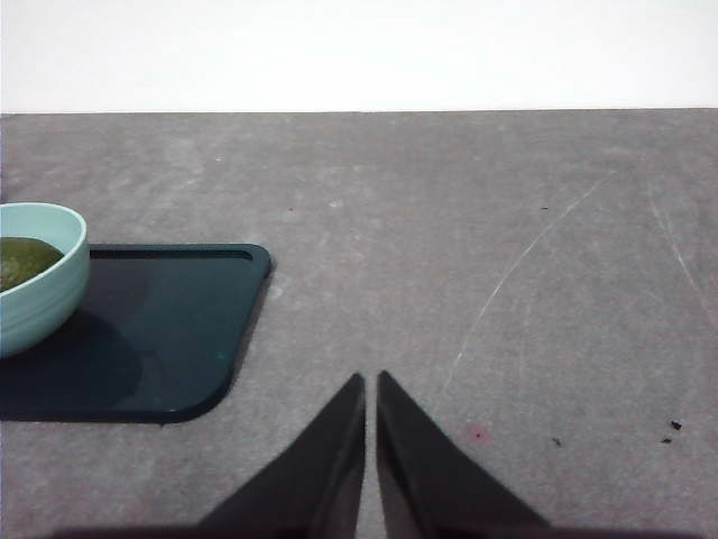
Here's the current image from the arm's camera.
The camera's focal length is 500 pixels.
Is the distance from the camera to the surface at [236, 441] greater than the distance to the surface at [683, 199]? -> no
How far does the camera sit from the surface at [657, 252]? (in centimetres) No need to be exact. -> roughly 38 centimeters
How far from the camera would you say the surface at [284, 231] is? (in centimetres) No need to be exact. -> roughly 42 centimeters
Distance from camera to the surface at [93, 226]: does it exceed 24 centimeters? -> yes
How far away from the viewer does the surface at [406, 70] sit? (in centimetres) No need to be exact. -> roughly 65 centimeters
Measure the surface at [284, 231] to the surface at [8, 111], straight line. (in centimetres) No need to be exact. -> roughly 53 centimeters
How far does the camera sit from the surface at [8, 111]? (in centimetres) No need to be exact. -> roughly 69 centimeters
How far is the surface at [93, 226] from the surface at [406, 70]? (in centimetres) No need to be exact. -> roughly 42 centimeters
